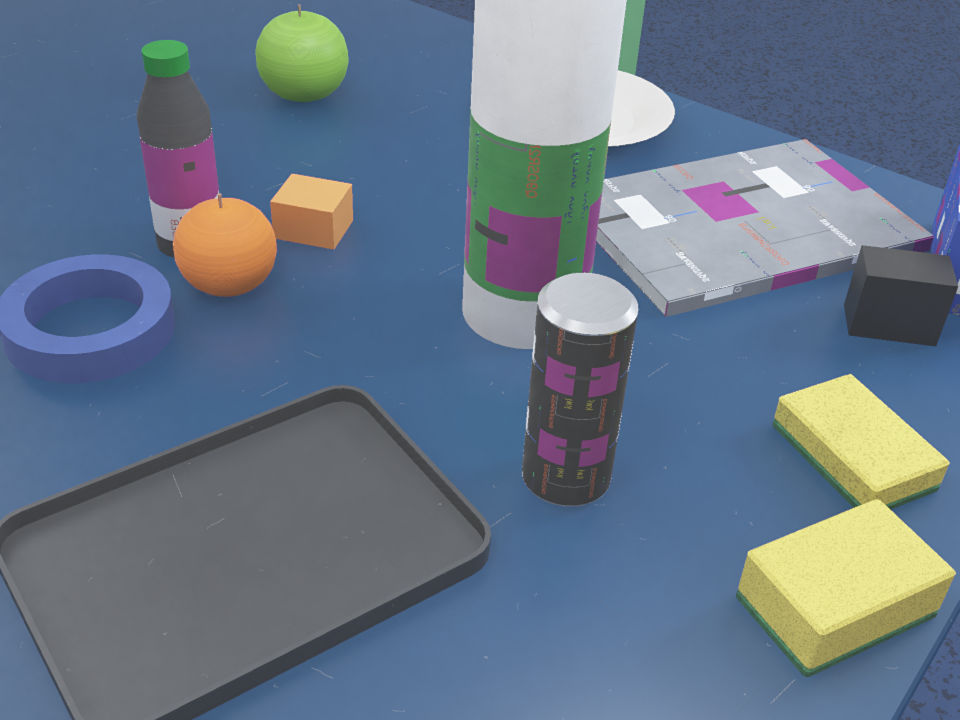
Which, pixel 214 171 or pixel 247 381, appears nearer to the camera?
pixel 247 381

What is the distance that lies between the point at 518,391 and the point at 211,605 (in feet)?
0.809

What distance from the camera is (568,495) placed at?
2.176 ft

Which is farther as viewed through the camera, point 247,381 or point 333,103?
point 333,103

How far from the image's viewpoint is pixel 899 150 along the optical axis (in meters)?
2.297

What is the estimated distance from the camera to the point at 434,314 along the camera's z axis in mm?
813

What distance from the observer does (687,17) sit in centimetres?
277.0

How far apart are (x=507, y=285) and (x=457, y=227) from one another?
6.23 inches

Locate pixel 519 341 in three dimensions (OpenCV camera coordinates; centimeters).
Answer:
(2.7, -1.3, 78.3)

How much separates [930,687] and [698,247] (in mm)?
721

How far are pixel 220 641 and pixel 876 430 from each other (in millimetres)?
400

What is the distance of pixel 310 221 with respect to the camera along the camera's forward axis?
0.859 metres

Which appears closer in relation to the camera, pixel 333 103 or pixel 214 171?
pixel 214 171

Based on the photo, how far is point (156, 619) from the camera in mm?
596

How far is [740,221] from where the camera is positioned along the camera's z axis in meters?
0.900

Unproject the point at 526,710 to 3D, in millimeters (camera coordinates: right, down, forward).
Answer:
(23, 171, 567)

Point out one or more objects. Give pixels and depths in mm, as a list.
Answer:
- book (744, 225): 896 mm
- sponge (843, 586): 588 mm

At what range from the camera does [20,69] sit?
1.079 meters
